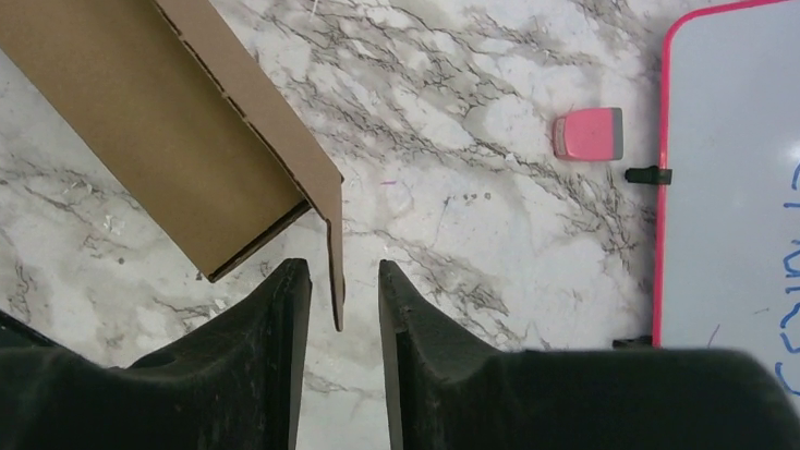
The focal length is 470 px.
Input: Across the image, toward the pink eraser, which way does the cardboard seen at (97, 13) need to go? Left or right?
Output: Right.
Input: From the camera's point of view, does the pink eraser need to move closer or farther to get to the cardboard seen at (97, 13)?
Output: Closer.
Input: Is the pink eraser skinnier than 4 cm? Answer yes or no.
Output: No.
